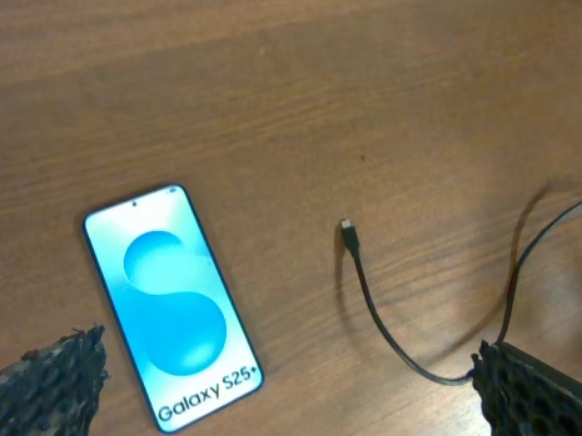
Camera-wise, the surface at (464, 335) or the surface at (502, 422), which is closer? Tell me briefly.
I'd say the surface at (502, 422).
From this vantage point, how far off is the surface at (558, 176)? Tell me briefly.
The depth is 15.4 inches.
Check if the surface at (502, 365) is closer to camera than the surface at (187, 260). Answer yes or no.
Yes
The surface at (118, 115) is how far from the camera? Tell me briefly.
Maybe 12.6 inches.
